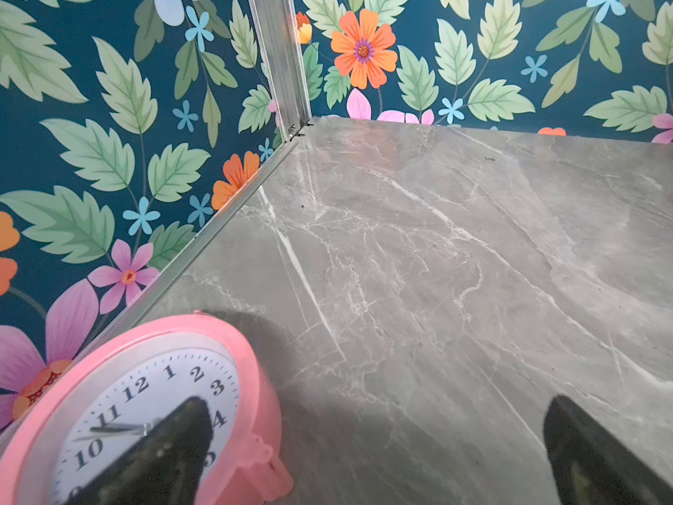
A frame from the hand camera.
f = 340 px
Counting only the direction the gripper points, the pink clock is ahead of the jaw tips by 67mm.
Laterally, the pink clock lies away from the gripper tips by 104mm left.
